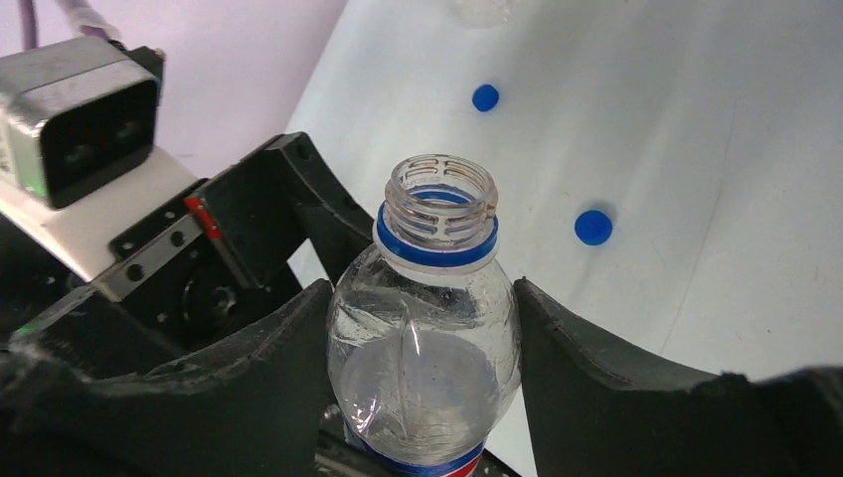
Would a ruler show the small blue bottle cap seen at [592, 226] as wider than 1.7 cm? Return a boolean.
true
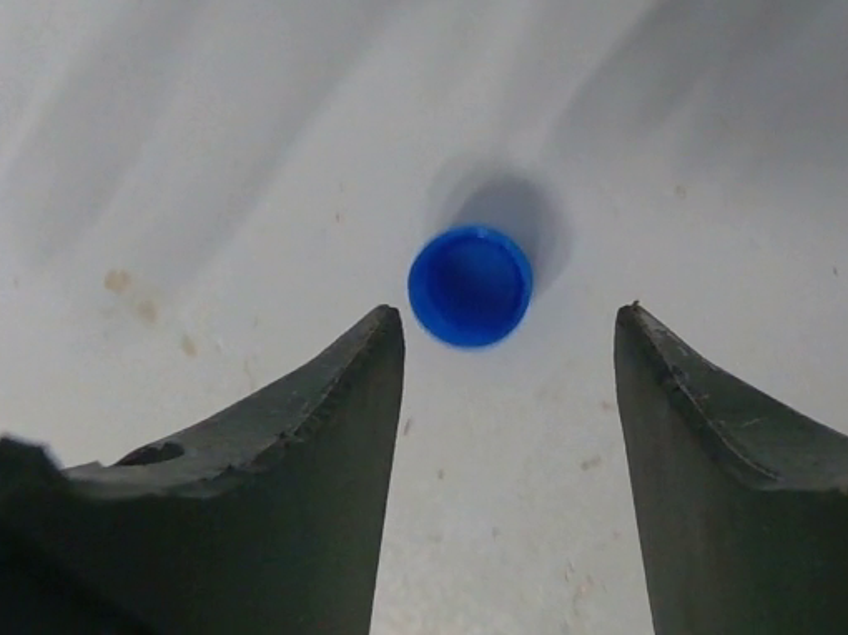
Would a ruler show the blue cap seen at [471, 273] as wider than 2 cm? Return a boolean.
true
